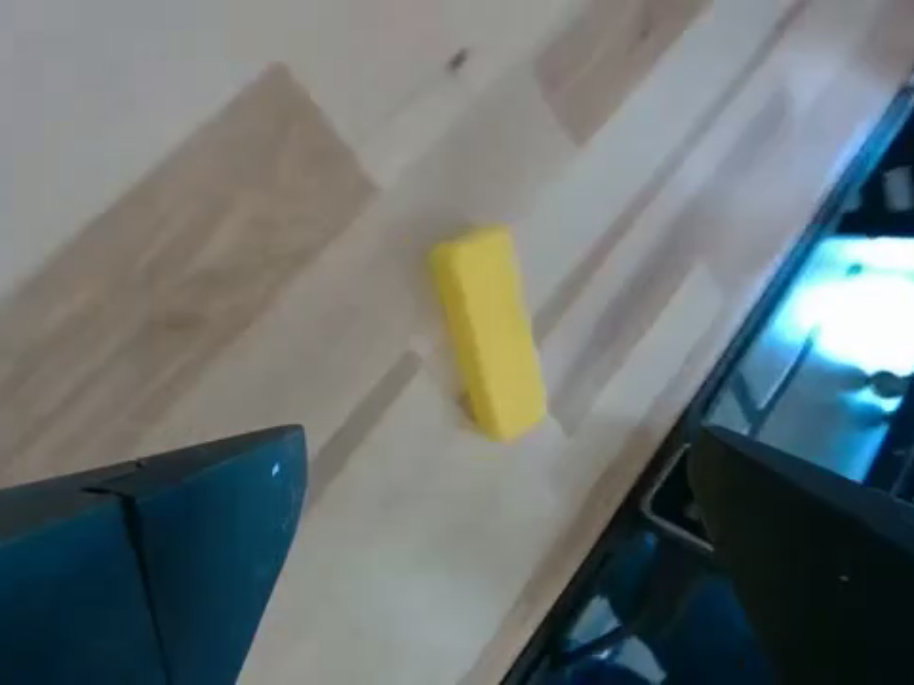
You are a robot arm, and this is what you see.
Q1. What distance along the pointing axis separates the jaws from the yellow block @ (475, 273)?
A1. 0.099 meters

